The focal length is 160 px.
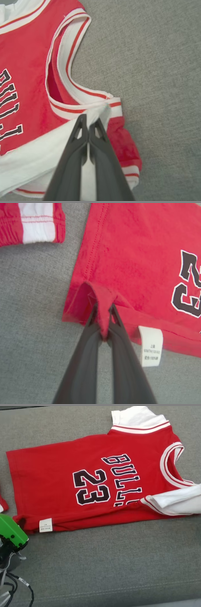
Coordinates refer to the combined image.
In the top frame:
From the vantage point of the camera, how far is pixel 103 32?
0.185 m

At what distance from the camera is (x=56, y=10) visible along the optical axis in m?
0.217

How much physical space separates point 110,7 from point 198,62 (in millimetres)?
116

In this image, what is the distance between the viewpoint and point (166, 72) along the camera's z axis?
15.2 cm

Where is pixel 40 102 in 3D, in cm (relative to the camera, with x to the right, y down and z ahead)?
(-7.7, 0.2, 19.4)

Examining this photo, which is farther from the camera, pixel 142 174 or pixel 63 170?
pixel 142 174

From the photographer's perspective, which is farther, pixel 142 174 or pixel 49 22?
pixel 49 22

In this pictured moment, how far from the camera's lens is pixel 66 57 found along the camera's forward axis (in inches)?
7.27

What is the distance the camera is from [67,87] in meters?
0.165

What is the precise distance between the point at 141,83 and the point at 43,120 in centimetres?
12.0

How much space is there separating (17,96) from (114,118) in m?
0.148

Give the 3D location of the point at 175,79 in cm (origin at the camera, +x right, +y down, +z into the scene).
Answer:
(6.7, -1.9, 14.8)

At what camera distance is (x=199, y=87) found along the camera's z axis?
0.460ft

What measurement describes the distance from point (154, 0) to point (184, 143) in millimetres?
146

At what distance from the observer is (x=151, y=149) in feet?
0.474

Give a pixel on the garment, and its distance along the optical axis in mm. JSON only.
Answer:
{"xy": [15, 64], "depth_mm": 228}

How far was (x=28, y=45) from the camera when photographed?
22.5 cm
